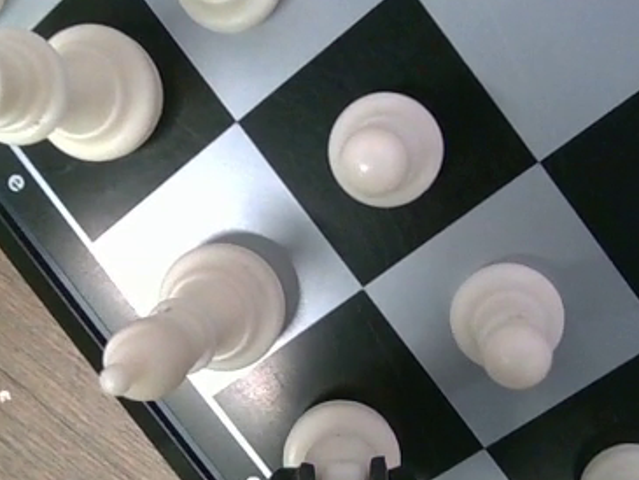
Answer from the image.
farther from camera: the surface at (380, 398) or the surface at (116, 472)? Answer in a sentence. Of the surface at (380, 398) and the surface at (116, 472), the one with the larger depth is the surface at (116, 472).
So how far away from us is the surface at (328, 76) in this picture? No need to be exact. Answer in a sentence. Looking through the camera, the surface at (328, 76) is about 10 cm away.
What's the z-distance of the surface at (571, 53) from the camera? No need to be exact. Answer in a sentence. As far as I can tell, the surface at (571, 53) is 9 cm from the camera.
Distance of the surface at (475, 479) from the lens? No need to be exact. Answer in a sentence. Looking through the camera, the surface at (475, 479) is about 11 cm away.
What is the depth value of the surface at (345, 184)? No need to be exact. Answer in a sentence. The camera sees the surface at (345, 184) at a depth of 9 cm.
